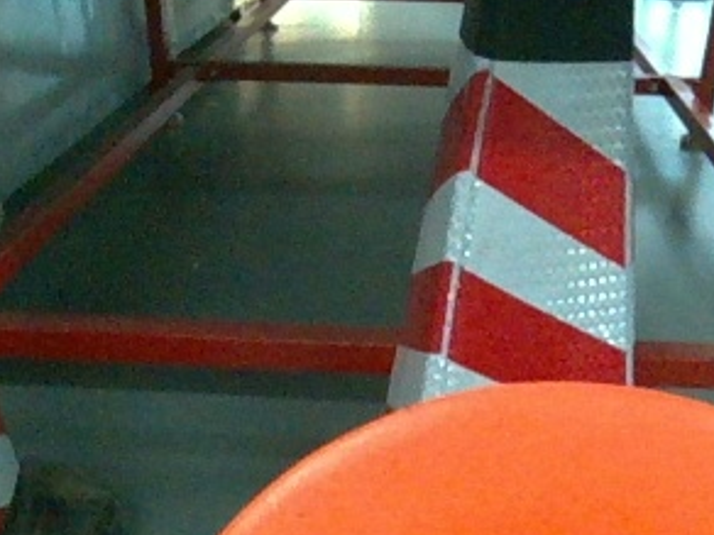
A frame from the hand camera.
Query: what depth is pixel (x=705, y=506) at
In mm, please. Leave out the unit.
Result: 72
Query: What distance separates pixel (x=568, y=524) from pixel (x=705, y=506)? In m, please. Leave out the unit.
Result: 0.011
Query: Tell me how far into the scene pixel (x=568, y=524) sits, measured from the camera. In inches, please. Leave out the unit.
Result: 2.8
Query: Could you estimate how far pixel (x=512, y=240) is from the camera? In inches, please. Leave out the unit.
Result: 27.1
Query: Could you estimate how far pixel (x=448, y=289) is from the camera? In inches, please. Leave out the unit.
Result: 27.7
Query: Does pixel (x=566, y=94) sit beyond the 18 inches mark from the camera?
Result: yes
